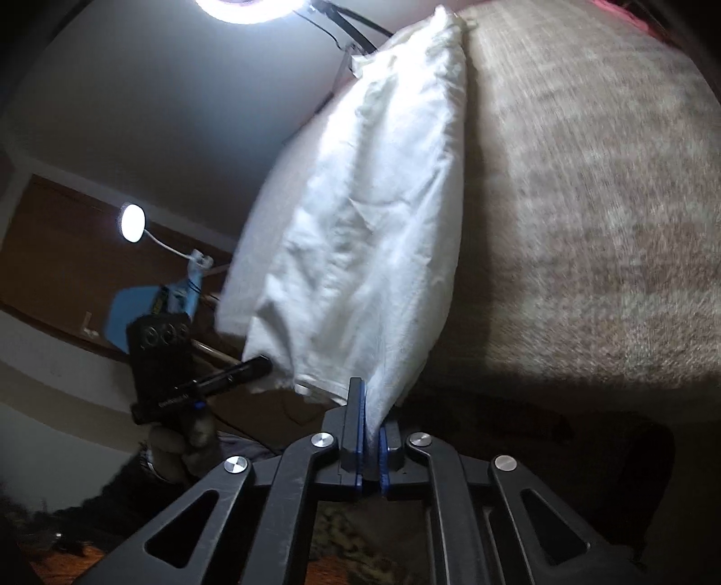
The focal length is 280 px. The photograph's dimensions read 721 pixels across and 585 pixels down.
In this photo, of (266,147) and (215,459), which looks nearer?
(215,459)

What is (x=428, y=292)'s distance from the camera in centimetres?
10.3

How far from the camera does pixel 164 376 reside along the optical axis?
16.6 centimetres

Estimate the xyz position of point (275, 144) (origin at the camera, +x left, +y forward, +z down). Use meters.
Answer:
(0.322, 0.818, -0.579)

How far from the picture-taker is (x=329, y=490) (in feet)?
0.217

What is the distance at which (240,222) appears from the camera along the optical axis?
1.477m

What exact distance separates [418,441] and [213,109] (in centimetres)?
102.3

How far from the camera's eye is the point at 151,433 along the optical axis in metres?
0.160

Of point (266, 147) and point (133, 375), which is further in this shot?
point (266, 147)

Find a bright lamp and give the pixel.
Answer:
(253,9)

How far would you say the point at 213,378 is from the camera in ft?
0.637

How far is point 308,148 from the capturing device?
45.7 cm

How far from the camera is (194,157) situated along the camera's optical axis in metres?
0.881

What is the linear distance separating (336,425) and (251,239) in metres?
0.524

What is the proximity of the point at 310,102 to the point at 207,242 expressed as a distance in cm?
136.6

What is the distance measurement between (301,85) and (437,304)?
78.2 centimetres

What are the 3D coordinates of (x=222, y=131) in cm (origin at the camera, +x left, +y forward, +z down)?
(50.9, 74.2, -62.8)

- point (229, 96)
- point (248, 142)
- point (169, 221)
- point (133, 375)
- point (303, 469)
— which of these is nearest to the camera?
point (303, 469)
